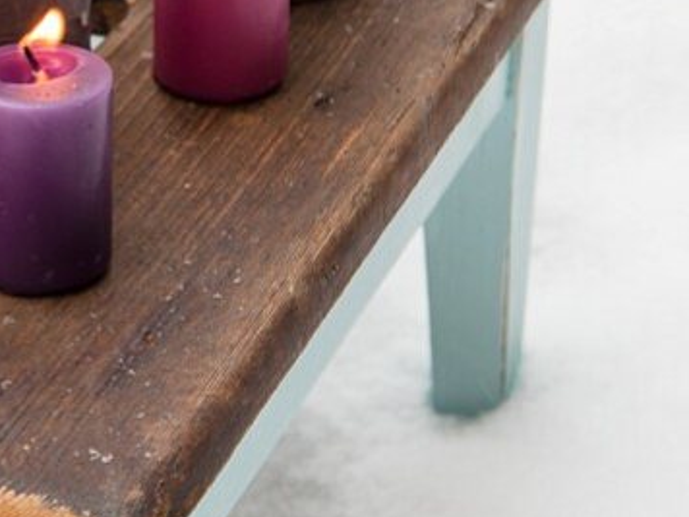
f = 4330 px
Q: Which one is closer to the lens, point (20, 161) or point (562, 243), in this image?
A: Point (20, 161).
Q: Give me the range from the camera to the dark purple candle at (37, 167). No need to be exact. Write numbers in words.
A: One thousand one hundred twelve millimetres.
Q: Quick one: depth of point (49, 157)? No need to be exact. Write numbers in words.
A: One thousand one hundred twelve millimetres.
Q: How far into the scene is point (49, 134), counting from the camera? No need to be exact. Write numbers in words.
A: One thousand one hundred ten millimetres.
Q: Give an estimate of the distance between point (49, 157) and the dark purple candle at (37, 167). No need to be exact. Write numbers in words.
A: Four millimetres.
